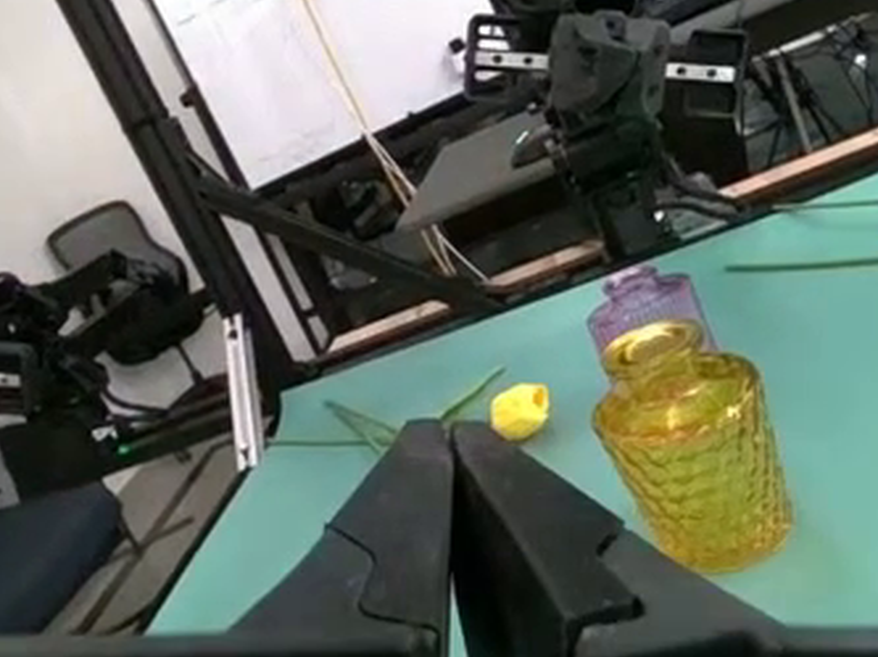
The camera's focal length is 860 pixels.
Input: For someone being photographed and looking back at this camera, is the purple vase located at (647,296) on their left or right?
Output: Left
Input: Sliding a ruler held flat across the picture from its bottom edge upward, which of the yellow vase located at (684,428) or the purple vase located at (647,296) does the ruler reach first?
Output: The yellow vase
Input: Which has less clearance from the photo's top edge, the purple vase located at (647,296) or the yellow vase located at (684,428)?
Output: The purple vase
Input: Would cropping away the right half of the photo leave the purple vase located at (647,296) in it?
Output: No
